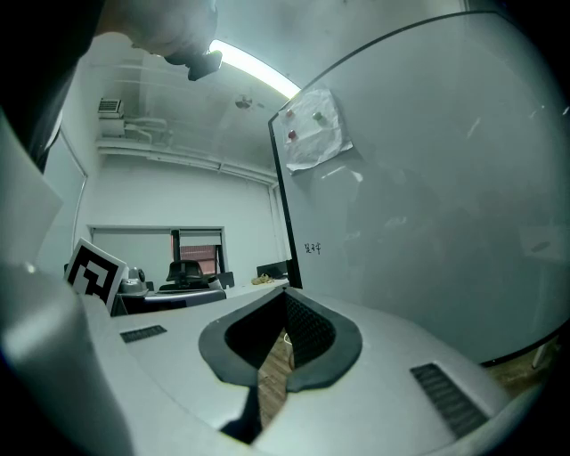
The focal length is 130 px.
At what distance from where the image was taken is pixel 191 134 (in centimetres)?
185.5

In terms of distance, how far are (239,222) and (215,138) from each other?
1706 mm

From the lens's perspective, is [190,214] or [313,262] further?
[190,214]

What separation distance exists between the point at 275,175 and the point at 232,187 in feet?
3.203

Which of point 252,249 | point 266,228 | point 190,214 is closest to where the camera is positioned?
point 190,214

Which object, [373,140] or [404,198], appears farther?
[373,140]

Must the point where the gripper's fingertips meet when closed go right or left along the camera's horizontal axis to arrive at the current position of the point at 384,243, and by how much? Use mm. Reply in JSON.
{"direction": "right", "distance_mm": 198}

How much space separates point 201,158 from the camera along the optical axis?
188.5 centimetres

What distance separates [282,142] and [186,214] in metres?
2.151

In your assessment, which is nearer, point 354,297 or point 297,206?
point 354,297

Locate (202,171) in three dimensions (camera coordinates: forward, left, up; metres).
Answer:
(2.182, 1.537, 1.014)

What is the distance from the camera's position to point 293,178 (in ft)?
1.287

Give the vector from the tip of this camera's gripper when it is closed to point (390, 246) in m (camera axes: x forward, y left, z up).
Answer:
(0.109, -0.206, 0.014)

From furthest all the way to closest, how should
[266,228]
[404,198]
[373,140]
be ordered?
1. [266,228]
2. [373,140]
3. [404,198]

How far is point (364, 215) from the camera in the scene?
253mm

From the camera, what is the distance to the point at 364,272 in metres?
0.249

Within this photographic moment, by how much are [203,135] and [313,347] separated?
301.2 cm

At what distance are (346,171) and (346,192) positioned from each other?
1.97 inches

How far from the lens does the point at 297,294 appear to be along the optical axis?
0.094 m

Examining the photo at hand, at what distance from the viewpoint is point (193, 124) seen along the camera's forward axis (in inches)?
66.93

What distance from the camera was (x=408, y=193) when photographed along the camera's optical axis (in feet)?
0.630

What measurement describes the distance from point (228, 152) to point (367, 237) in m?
3.099

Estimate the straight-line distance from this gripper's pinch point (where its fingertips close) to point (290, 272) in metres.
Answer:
0.291

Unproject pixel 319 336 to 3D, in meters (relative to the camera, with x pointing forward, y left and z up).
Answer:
(0.064, -0.020, -0.064)

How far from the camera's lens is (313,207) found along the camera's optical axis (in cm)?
34.1

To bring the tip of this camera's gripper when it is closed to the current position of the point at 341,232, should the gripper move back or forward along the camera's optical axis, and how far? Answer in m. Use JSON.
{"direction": "forward", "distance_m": 0.183}

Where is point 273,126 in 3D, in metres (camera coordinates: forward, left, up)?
(0.467, 0.045, 0.400)
